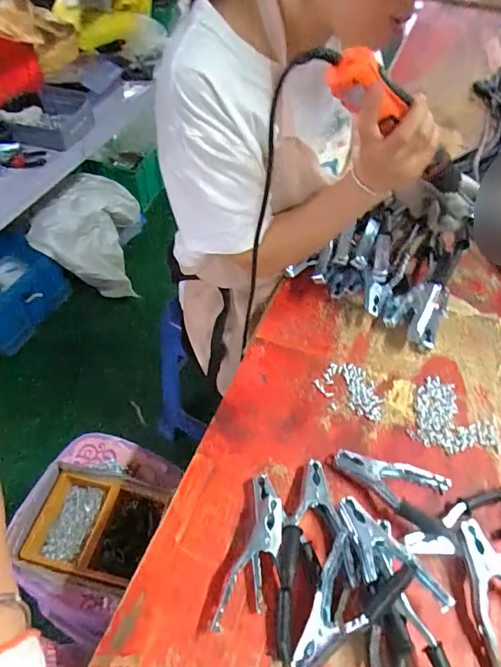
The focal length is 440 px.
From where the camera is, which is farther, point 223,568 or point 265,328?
point 265,328

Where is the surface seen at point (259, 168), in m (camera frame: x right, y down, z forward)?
(0.011, -0.208, 0.553)

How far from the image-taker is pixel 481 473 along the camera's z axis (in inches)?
21.30

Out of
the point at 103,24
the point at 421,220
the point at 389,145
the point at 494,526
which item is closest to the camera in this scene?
the point at 389,145

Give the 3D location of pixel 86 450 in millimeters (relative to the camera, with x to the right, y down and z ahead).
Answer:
(-327, 233, 877)

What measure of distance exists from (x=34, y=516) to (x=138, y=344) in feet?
3.031

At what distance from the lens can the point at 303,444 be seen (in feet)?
1.882

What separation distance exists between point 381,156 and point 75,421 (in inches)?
55.30

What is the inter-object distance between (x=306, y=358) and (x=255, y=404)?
103 mm

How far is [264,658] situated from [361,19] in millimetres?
757

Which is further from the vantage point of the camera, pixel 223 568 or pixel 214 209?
pixel 214 209

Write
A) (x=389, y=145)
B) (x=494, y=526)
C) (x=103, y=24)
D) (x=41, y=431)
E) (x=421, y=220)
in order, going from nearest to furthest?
1. (x=389, y=145)
2. (x=494, y=526)
3. (x=421, y=220)
4. (x=41, y=431)
5. (x=103, y=24)

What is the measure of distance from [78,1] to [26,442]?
1611mm

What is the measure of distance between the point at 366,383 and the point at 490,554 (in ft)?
0.800

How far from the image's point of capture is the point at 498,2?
1402 millimetres

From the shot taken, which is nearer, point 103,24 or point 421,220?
point 421,220

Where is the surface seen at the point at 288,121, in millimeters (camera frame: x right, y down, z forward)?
(51, -286, 592)

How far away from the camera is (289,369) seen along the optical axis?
633 millimetres

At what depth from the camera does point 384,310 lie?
2.168 ft

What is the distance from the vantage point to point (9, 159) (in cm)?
134.0

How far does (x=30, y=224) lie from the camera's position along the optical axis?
1704 millimetres

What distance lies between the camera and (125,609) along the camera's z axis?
0.457 meters

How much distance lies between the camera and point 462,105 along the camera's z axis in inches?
42.04
